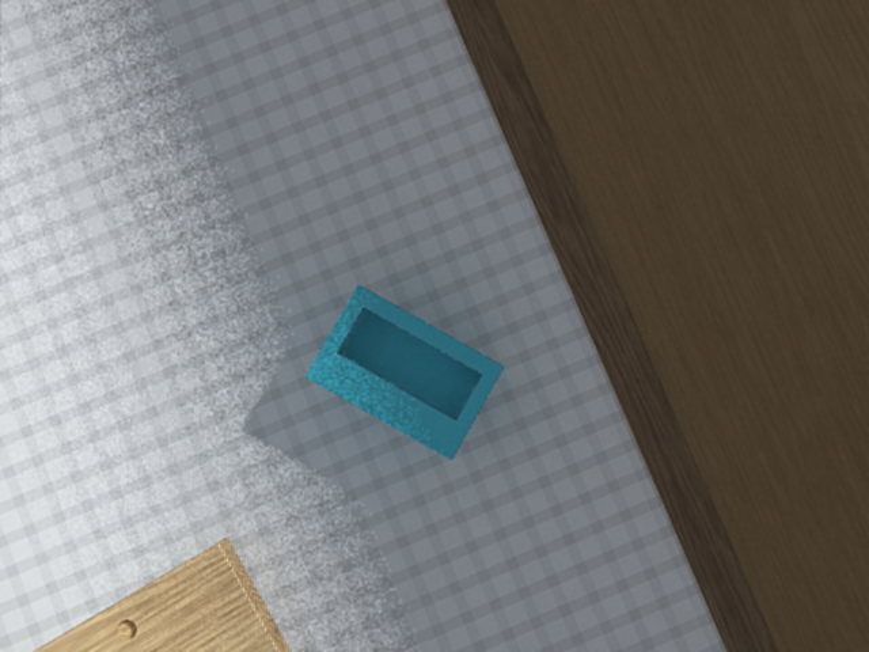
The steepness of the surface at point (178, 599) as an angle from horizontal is 0 deg.
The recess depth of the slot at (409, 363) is 0.7 inches.
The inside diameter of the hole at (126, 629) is 0.3 inches.
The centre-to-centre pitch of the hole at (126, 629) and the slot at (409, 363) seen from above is 6.4 inches.
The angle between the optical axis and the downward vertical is 3 deg.
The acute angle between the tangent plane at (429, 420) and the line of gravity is 90 deg.
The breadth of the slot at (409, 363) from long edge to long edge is 0.8 inches.
